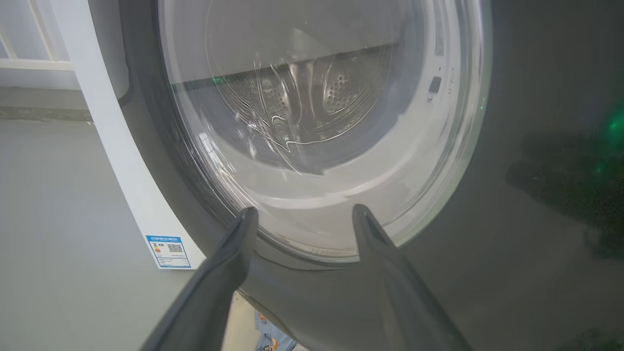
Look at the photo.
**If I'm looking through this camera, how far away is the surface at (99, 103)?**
Roughly 30.3 cm from the viewpoint.

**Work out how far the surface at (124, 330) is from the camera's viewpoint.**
Around 42.5 cm.

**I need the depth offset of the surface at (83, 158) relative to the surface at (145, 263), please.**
by 26.3 cm

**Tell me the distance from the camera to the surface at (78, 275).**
Maybe 49.4 cm.

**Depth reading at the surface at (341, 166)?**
That's 41.2 cm.

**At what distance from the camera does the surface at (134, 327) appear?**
Maybe 43.1 cm.

